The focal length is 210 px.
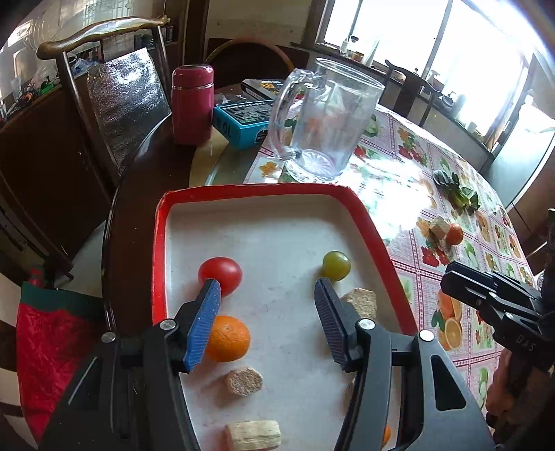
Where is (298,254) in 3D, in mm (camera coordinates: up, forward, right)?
(-26, 202, 30)

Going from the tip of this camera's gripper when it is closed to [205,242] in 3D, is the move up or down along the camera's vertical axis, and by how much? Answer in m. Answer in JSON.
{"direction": "up", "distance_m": 0.021}

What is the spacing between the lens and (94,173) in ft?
1.291

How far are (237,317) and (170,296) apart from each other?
57mm

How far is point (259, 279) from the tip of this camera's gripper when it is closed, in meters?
0.052

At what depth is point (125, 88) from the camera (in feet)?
1.105

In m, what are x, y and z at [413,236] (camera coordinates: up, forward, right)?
(-0.013, 0.252, 0.208)

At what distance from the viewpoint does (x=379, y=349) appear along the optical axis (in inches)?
2.31

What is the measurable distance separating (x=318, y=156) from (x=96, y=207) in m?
1.149

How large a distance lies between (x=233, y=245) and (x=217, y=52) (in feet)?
5.823

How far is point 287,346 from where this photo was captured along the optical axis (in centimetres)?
15.1

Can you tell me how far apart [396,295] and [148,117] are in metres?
0.645

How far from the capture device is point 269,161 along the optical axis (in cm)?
28.4

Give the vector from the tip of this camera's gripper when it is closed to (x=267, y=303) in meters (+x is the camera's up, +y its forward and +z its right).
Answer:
(-0.028, 0.039, 0.001)

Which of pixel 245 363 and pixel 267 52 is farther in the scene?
pixel 267 52

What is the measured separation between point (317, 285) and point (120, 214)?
249 mm

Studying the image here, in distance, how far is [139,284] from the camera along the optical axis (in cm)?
18.2

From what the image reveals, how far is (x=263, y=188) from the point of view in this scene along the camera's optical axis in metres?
0.211

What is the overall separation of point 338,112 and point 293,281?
173mm

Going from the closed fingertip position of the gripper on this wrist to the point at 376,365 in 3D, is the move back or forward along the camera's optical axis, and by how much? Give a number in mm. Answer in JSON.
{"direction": "back", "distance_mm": 79}

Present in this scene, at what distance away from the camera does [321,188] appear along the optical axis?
0.749 ft

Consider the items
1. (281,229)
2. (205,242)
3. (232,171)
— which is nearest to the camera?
(205,242)

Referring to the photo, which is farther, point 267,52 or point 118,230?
point 267,52

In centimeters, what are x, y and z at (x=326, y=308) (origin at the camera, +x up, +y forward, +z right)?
(-3.9, 9.6, 2.9)

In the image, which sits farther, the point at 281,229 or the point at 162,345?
the point at 281,229

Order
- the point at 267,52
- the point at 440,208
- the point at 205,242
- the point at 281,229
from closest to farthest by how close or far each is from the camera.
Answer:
the point at 205,242 < the point at 281,229 < the point at 440,208 < the point at 267,52

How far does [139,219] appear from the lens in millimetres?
229
